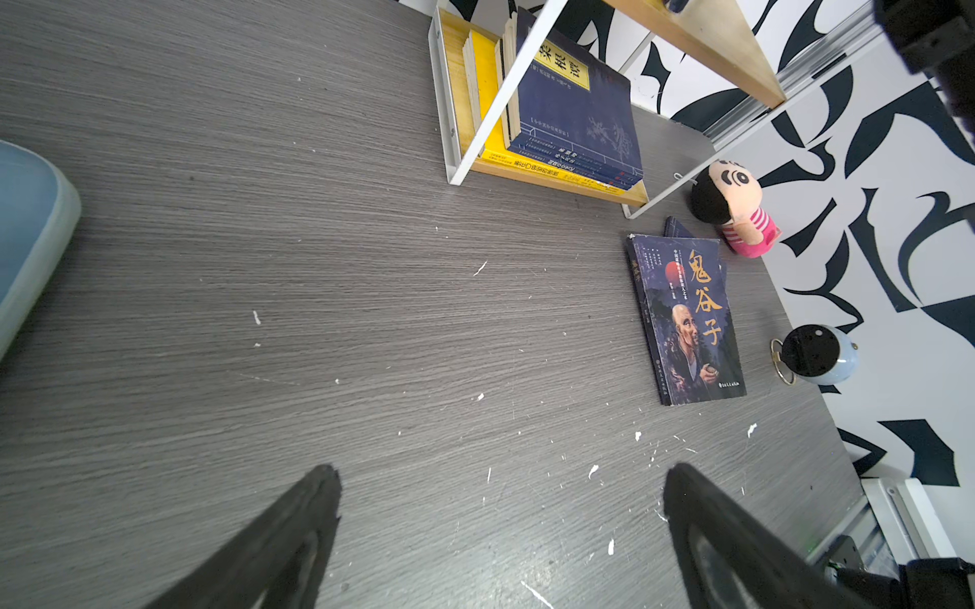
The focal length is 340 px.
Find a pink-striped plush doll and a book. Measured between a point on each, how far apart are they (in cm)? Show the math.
Pink-striped plush doll: at (726, 193), depth ≈ 56.5 cm
Book: at (685, 309), depth ≈ 45.8 cm
Offset in the image plane ≈ 21.5 cm
Depth offset = 56.5 - 45.8 = 10.7 cm
Total distance = sqrt(offset in the image plane^2 + depth offset^2) = sqrt(21.5^2 + 10.7^2) = 24.0 cm
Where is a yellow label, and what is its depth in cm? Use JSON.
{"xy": [553, 58], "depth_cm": 37.2}
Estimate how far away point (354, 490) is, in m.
0.230
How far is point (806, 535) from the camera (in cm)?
46.0
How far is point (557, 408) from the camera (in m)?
0.333
